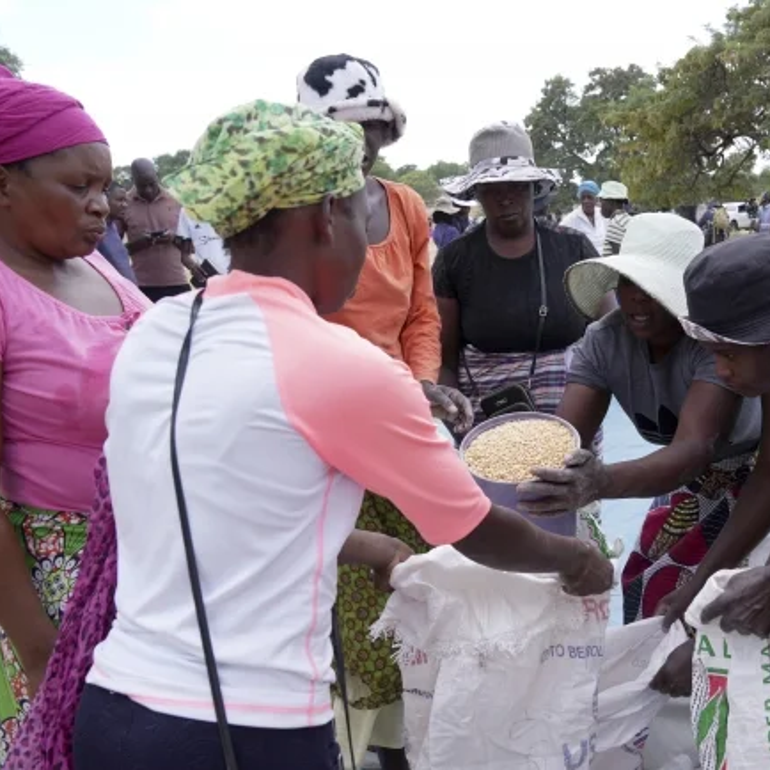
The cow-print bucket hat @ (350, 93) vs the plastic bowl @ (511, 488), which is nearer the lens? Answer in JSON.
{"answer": "plastic bowl"}

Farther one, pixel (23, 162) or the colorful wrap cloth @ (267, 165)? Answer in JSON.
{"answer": "pixel (23, 162)"}

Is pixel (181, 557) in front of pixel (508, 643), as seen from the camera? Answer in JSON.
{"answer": true}

